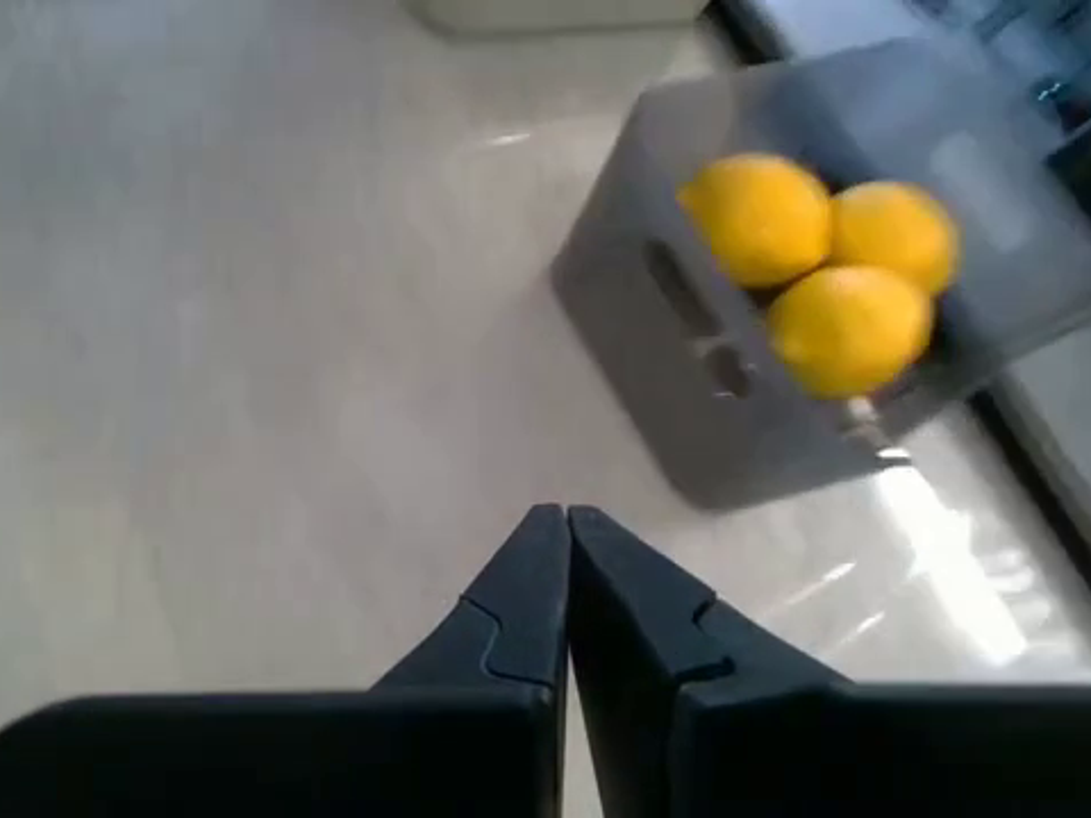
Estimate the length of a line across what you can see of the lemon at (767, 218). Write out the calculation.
Real size: about 5.3 cm
Opposite edges: (730, 157), (801, 273)
Apparent size = sqrt((801 - 730)^2 + (273 - 157)^2) = 136 px
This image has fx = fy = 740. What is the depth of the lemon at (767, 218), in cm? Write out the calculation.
Distance from the camera = focal length * real size / apparent size = 740 * 5.3 / 136 = 28.8 cm
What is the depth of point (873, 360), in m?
0.268
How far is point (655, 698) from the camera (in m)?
0.064
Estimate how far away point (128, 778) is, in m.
0.035
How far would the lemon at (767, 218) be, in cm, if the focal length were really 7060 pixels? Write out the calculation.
Distance from the camera = focal length * real size / apparent size = 7060 * 5.3 / 136 = 275.1 cm
